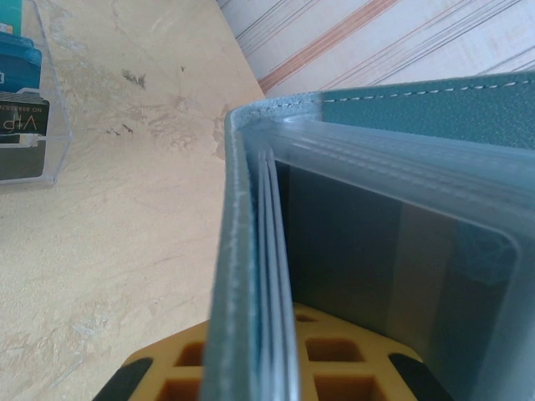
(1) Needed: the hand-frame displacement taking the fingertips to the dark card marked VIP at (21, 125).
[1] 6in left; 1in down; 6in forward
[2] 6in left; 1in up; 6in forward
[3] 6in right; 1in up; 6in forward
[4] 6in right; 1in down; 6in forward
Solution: 2
